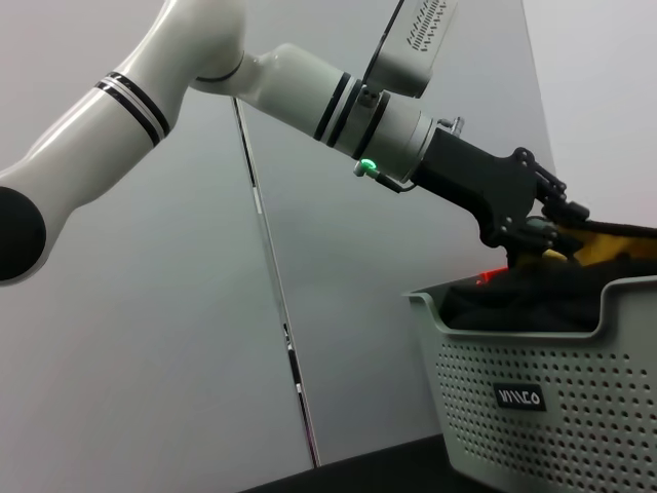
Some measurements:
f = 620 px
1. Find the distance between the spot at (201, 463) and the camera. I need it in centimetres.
Approximately 70.2 cm.
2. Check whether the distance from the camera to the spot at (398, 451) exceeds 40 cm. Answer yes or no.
Yes.
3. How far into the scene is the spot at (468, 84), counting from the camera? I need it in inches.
Approximately 31.2 in.
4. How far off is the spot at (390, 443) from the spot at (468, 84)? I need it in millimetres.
Approximately 456 mm.
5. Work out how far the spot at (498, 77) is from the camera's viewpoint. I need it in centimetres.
Approximately 80.3 cm.
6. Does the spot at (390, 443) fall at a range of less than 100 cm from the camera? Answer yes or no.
Yes.
